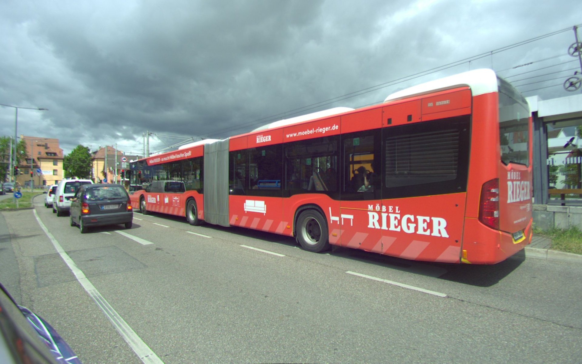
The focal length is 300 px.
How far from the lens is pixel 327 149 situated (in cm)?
892

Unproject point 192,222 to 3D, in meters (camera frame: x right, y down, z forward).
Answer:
(-3.36, 1.44, 10.83)

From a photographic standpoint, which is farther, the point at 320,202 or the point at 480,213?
the point at 320,202

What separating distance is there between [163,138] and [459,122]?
3241 centimetres

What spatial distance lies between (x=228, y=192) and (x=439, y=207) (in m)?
6.02

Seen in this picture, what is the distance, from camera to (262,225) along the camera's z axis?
7.62 m

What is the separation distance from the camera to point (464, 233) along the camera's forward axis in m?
4.19

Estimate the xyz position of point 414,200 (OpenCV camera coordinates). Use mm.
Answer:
(1986, 301, 4701)

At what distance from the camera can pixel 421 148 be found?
477 cm

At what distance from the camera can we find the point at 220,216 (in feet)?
30.7

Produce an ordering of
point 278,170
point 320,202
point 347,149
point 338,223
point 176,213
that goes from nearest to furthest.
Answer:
point 338,223 < point 320,202 < point 347,149 < point 278,170 < point 176,213

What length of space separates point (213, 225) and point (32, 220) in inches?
424

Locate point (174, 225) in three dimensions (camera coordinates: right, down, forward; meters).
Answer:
(-4.22, 1.63, 11.37)

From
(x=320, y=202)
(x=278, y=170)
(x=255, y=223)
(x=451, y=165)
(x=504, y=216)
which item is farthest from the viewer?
(x=278, y=170)

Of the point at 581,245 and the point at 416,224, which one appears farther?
the point at 581,245

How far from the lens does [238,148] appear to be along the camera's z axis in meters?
8.55

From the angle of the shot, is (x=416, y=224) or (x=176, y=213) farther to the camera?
(x=176, y=213)

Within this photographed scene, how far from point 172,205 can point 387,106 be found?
9.76 metres

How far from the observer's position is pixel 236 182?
8952mm

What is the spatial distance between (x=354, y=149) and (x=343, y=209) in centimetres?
307

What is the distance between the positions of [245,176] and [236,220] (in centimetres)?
139

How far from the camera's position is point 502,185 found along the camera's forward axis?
13.2 feet

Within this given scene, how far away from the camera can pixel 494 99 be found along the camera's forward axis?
13.0 feet
